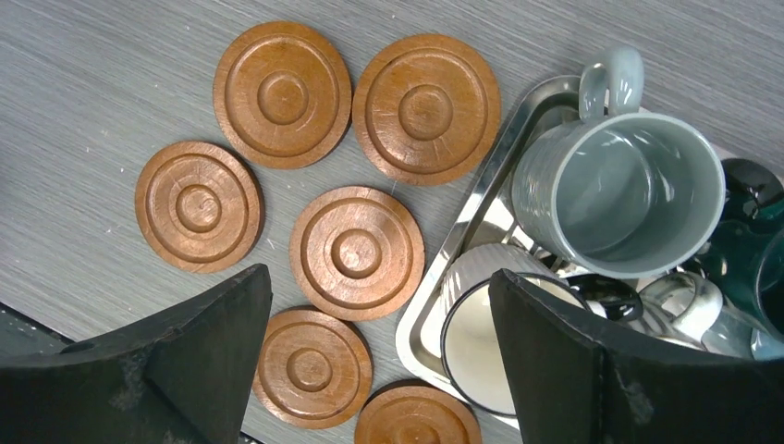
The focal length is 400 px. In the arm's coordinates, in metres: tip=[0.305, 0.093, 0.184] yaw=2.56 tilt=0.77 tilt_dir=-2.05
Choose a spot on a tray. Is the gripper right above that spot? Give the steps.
Tray: at (485, 226)
Spot straight below the gripper: (402, 226)
Offset right in the picture: about 0.064 m
Offset up in the picture: about 0.000 m
Picture right, in the arm's axes = (cos(yaw), sin(yaw)) = (cos(2.56), sin(2.56)) = (-0.836, 0.549)
Picture up, in the arm's axes = (-sin(yaw), cos(yaw)) = (-0.549, -0.836)
Move = offset right * picture right + offset up * picture up = 0.064 * (-0.836, 0.549) + 0.000 * (-0.549, -0.836) = (-0.054, 0.035) m
New position = tip + move = (0.305, 0.093) + (-0.054, 0.035) = (0.251, 0.128) m
Length of the move = sqrt((-0.054)^2 + 0.035^2) = 0.064 m
Lined up (within 0.02 m)? 0.064 >= 0.02, so no
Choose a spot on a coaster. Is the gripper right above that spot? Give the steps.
Coaster: at (281, 87)
Spot straight below the gripper: (402, 226)
Offset right in the picture: about -0.094 m
Offset up in the picture: about 0.106 m
Picture right, in the arm's axes = (cos(yaw), sin(yaw)) = (cos(2.56), sin(2.56)) = (-0.836, 0.549)
Picture up, in the arm's axes = (-sin(yaw), cos(yaw)) = (-0.549, -0.836)
Move = offset right * picture right + offset up * picture up = -0.094 * (-0.836, 0.549) + 0.106 * (-0.549, -0.836) = (0.020, -0.140) m
New position = tip + move = (0.305, 0.093) + (0.020, -0.140) = (0.325, -0.047) m
Length of the move = sqrt(0.020^2 + (-0.140)^2) = 0.141 m
Lined up (within 0.02 m)? 0.141 >= 0.02, so no
